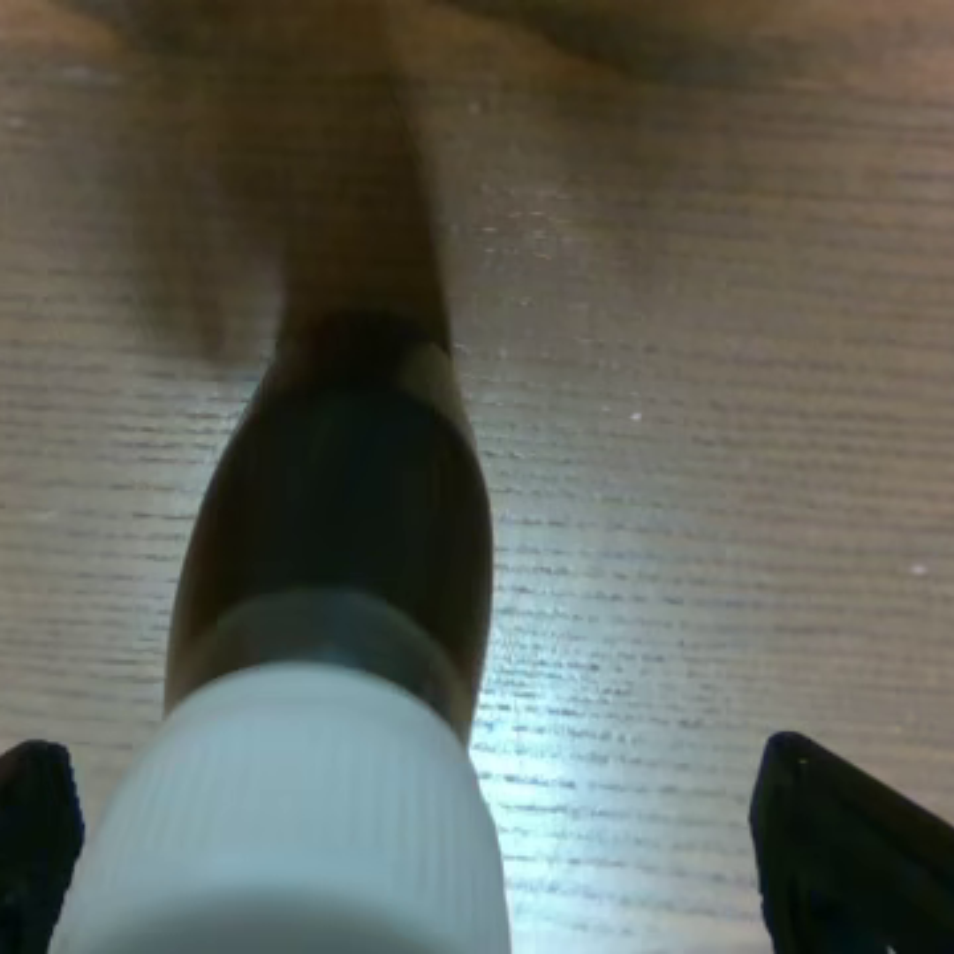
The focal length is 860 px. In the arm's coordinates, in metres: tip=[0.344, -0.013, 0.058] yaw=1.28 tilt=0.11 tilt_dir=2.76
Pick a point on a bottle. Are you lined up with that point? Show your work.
Bottle: at (295, 836)
Going straight down, the gripper lands at: (384, 522)
Error right in the picture ≈ -0.006 m
Error up in the picture ≈ 0.025 m (measured in the arm's xy plane; from this camera angle, the point appears below the landing spot)
Picture right, in the arm's axes = (cos(yaw), sin(yaw)) = (cos(1.28), sin(1.28)) = (0.287, 0.958)
Picture up, in the arm's axes = (-sin(yaw), cos(yaw)) = (-0.958, 0.287)
Move = error right × picture right + error up × picture up = -0.006 × (0.287, 0.958) + 0.025 × (-0.958, 0.287) = (-0.026, 0.001) m
Target = tip + move = (0.344, -0.013) + (-0.026, 0.001) = (0.318, -0.012) m
Distance to move = √((-0.026)² + 0.001²) = 0.026 m
Lined up (within 0.02 m)? 0.026 ≥ 0.02, so no
